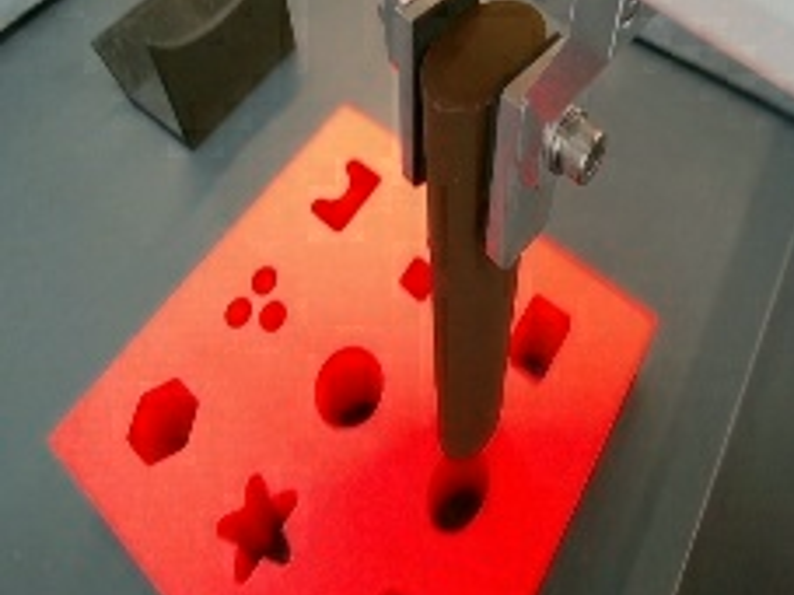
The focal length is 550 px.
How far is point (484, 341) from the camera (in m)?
0.177
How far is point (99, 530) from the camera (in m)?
0.304
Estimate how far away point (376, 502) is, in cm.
25.7
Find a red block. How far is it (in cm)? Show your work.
Position in the image: (309, 530)
Opposite edges: (154, 316), (539, 577)
Size in pixels = √((539 - 154)² + (577 - 316)²) = 465 px
Physical size ≈ 22.9 cm
Depth = focal length × physical size / size in pixels = 550 × 22.9 / 465 = 27.1 cm
